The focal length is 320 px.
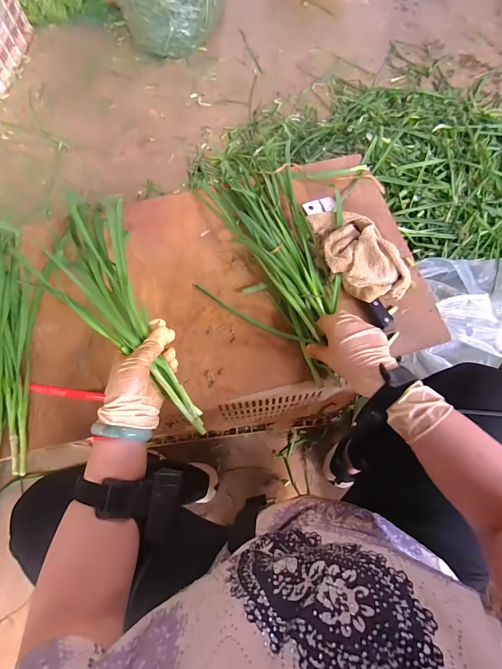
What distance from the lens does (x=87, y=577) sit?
0.305 meters

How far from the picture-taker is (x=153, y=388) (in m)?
0.390

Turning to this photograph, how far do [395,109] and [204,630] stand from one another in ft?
4.913

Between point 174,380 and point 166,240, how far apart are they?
0.279m

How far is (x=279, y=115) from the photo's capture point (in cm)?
119.5

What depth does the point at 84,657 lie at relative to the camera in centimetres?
24.4

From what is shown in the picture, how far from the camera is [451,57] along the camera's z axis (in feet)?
4.276

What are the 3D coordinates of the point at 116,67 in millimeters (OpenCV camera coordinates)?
(-545, -1088, 1286)

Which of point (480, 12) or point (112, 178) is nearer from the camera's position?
point (112, 178)

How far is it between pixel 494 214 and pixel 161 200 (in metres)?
0.874

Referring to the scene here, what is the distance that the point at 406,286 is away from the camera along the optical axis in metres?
0.511

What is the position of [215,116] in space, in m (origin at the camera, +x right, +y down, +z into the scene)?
(-0.136, -0.823, 1.195)

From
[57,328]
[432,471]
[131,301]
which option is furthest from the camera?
[57,328]

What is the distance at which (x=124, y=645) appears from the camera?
24.2 cm

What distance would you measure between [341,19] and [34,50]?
4.364ft

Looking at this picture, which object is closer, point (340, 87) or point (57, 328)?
point (57, 328)

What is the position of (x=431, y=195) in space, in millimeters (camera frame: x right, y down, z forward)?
(485, -372, 847)

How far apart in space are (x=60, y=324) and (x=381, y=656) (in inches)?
22.00

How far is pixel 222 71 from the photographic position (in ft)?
4.249

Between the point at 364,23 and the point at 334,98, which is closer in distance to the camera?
the point at 334,98

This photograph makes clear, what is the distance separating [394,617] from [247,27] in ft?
6.330

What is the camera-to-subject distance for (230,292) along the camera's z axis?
0.525 meters

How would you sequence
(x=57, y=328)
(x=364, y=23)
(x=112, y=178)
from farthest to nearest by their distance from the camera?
(x=364, y=23)
(x=112, y=178)
(x=57, y=328)
